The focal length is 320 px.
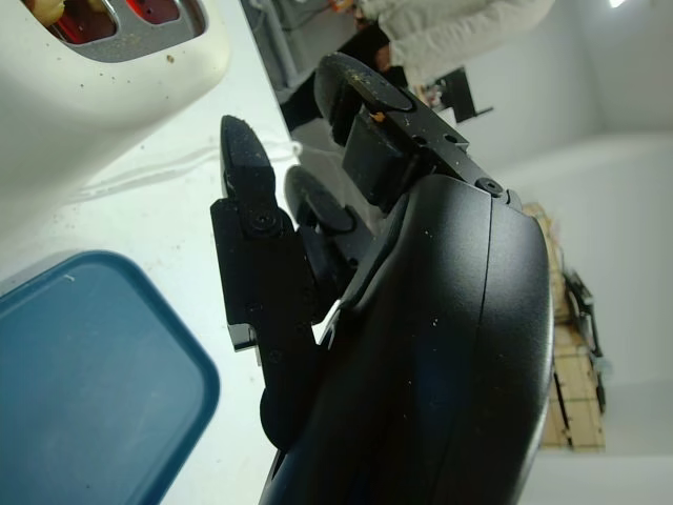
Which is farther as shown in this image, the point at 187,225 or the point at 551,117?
the point at 551,117

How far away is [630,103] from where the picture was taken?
2.659m

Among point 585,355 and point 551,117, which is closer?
point 585,355

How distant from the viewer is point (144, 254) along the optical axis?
26.4 centimetres

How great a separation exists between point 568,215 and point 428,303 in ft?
11.230

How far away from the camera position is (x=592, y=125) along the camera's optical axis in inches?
110.47

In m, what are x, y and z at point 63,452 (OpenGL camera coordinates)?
(-0.156, -0.123, -0.183)

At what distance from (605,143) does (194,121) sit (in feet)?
11.847

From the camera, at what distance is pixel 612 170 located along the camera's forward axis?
8.629ft

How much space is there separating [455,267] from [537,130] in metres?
3.633

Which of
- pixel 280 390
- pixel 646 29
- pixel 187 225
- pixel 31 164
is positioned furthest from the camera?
pixel 646 29

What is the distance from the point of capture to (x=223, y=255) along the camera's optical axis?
8.0 cm

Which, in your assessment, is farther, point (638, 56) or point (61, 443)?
point (638, 56)

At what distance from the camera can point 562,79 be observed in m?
2.834

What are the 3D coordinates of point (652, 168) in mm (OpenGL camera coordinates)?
(2704, 647, -2530)

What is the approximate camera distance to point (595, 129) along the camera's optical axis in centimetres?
281.0

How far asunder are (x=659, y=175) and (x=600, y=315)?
1248 mm

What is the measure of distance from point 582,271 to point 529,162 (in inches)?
42.19

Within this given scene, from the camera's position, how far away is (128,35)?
112 mm

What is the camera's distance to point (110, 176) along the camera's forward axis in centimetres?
25.4

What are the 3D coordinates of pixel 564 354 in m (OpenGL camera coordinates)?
(2.000, -0.894, -2.621)

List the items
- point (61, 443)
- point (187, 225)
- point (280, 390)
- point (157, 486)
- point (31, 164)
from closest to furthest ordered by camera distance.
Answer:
1. point (280, 390)
2. point (31, 164)
3. point (61, 443)
4. point (157, 486)
5. point (187, 225)

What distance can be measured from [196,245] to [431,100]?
2923 mm
